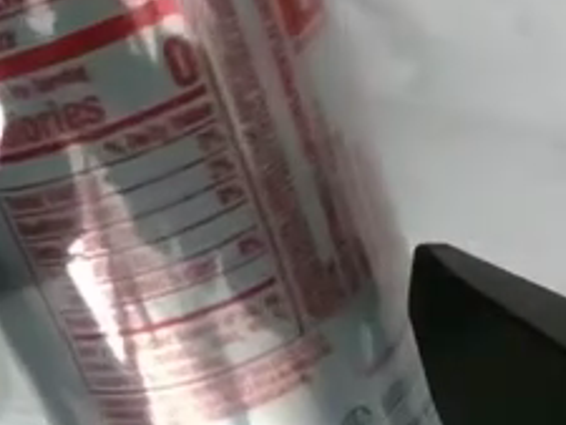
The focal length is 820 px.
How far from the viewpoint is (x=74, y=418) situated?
0.370ft

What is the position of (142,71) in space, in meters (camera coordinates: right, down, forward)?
(-0.016, -0.016, 0.091)

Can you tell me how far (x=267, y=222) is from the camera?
0.341 feet

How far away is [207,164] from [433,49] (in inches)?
2.92

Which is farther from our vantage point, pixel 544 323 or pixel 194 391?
pixel 194 391

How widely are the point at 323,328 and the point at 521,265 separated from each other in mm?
82

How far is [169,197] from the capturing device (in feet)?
0.321

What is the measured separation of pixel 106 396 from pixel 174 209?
2.9 centimetres

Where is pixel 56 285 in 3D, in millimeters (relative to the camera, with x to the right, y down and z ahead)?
(-28, 9, 100)

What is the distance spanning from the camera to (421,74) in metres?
0.160

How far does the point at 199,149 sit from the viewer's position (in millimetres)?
97

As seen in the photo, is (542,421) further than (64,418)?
No

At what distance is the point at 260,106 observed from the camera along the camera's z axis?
99mm

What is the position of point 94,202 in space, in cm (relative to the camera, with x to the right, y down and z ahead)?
(-2.3, -0.1, 9.6)

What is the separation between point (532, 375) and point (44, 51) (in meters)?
0.060

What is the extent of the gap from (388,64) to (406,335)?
5.4 centimetres

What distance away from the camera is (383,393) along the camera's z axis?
0.123m

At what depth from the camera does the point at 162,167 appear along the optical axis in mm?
96

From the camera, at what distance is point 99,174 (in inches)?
3.73

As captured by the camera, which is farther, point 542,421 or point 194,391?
point 194,391

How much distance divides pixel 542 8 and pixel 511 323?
0.086m
